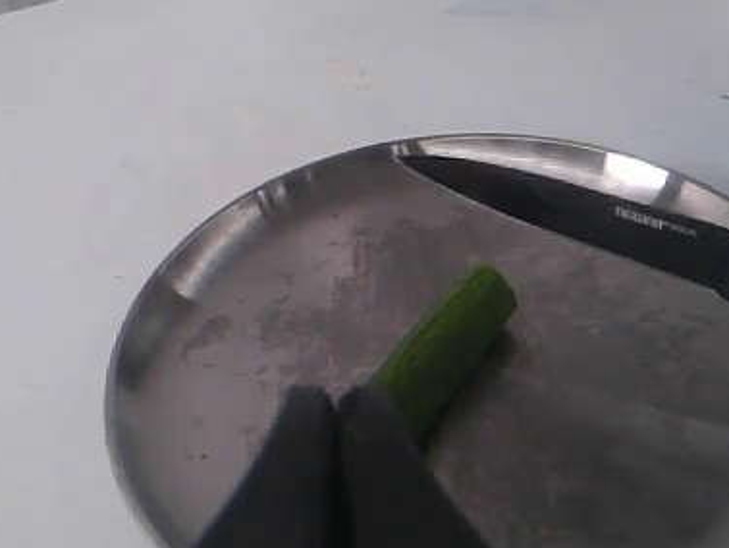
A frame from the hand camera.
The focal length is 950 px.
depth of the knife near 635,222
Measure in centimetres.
Approximately 32.4 cm

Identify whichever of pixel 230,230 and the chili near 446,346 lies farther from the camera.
Pixel 230,230

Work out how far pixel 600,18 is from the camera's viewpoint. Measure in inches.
Approximately 21.9 in

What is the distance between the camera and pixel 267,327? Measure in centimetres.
Approximately 36.7 cm

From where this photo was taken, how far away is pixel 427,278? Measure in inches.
Approximately 15.1 in

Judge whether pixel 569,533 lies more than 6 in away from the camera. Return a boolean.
True

